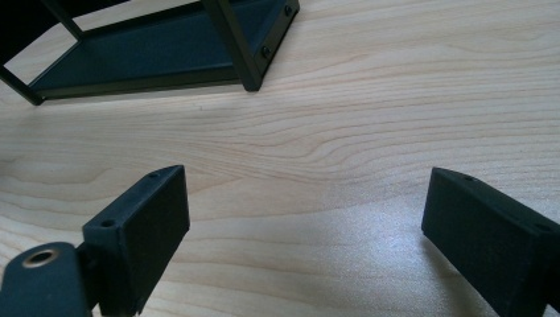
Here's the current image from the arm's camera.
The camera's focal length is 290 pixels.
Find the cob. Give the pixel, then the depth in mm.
Not visible
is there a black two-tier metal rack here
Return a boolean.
True
